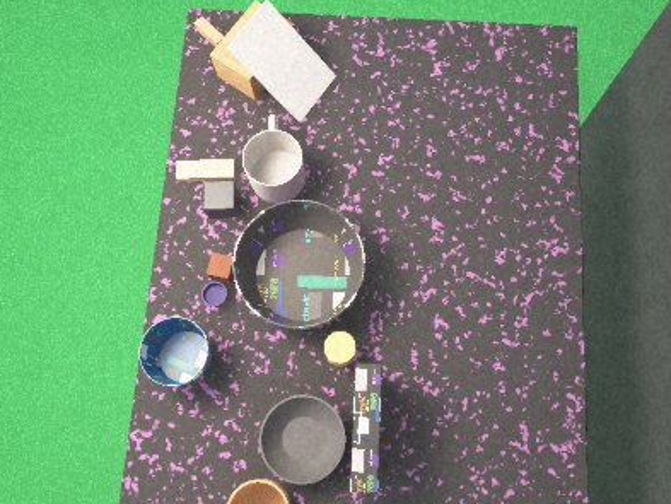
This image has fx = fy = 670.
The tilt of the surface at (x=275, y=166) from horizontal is 0 degrees.
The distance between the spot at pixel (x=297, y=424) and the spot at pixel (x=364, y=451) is 140 mm.
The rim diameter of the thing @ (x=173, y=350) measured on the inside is 86 mm.
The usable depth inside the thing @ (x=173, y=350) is 60 mm.
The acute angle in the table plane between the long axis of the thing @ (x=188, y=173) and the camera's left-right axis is 1 degree.
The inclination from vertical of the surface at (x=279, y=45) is 51 degrees.
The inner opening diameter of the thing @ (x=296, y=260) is 169 mm.
